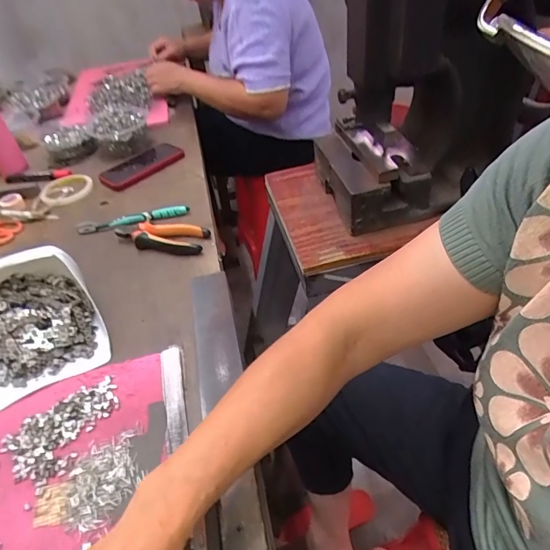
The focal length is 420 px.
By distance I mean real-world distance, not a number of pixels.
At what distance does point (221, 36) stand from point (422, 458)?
1041mm

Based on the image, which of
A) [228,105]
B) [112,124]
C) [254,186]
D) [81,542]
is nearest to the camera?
[81,542]

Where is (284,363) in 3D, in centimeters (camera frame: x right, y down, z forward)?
(0.8, 7.4, 35.3)

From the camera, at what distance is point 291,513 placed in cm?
97.7

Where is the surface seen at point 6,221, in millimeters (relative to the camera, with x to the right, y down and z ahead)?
(-474, -95, 745)

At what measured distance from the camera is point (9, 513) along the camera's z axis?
1.235 ft

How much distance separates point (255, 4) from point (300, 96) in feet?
0.775

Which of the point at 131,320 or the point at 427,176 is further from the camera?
the point at 427,176

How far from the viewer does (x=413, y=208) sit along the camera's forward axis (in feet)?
2.189

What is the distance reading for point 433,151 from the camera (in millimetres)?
638

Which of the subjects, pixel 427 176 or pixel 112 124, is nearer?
pixel 427 176

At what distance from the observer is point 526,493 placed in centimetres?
29.3

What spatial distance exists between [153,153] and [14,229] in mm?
325

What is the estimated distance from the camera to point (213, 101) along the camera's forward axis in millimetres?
1075

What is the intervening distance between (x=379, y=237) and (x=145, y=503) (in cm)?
50.2

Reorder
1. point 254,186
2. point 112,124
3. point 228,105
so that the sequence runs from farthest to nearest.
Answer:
point 254,186 → point 228,105 → point 112,124

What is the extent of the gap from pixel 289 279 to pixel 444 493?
60.4 cm

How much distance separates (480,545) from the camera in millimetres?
395

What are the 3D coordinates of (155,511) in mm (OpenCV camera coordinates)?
(-81, 160, 287)

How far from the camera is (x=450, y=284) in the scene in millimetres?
320

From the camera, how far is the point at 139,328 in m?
0.541

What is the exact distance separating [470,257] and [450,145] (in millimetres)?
400

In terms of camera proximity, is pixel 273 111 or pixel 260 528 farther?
pixel 273 111
